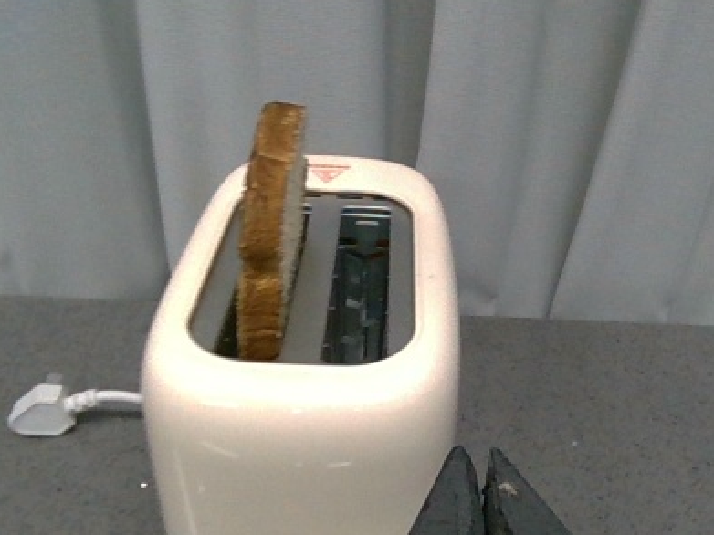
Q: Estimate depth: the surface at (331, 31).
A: Roughly 19.3 in.
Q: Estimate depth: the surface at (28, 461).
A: Roughly 17.8 in.
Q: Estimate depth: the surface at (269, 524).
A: Roughly 11.3 in.
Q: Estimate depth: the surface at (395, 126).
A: Roughly 21.2 in.
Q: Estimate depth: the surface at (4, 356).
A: Roughly 21.4 in.
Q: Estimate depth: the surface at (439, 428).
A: Roughly 11.0 in.
